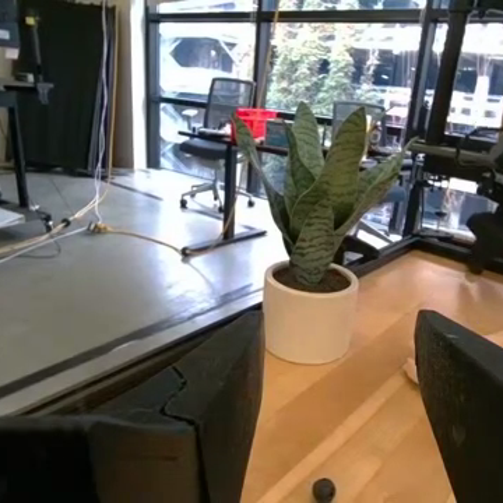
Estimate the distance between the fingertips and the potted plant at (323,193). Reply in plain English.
Straight-line range from the fingertips to the potted plant at (323,193): 30.5 centimeters.
